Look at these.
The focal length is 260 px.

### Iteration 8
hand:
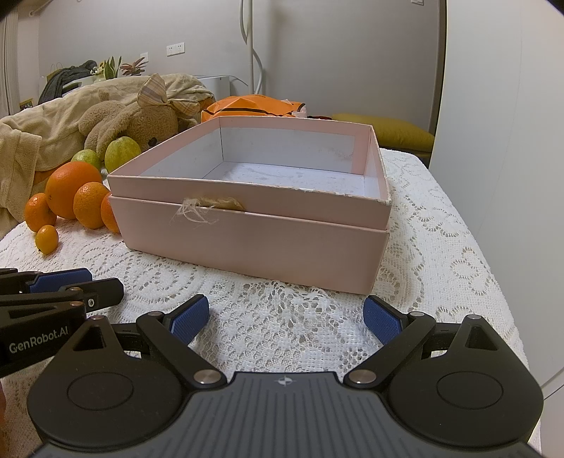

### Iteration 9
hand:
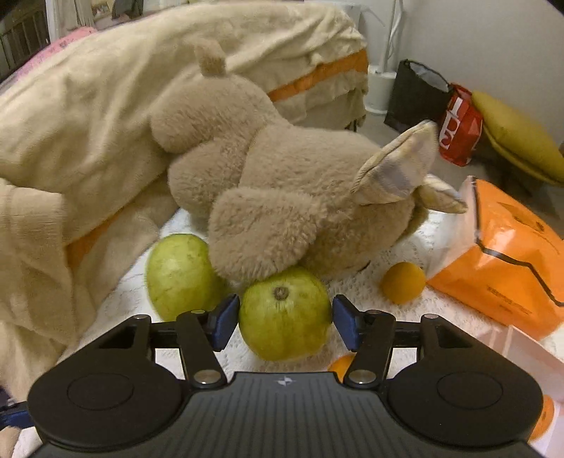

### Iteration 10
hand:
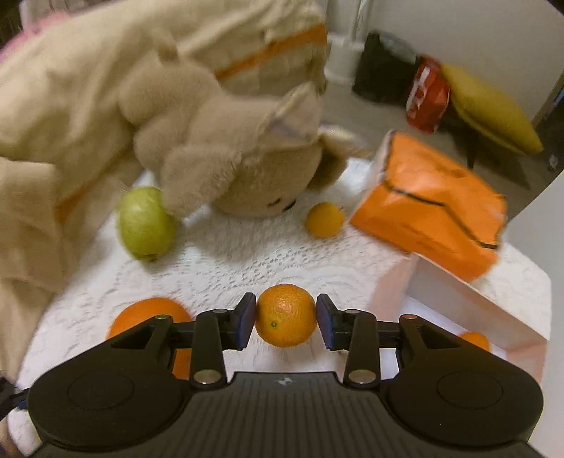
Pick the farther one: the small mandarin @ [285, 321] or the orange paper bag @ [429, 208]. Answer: The orange paper bag.
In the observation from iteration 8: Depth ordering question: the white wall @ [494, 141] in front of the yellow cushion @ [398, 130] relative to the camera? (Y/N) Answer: Y.
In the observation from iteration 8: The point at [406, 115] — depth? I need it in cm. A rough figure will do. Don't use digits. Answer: One hundred fifty-six centimetres.
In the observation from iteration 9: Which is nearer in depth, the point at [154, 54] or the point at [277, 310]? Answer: The point at [277, 310].
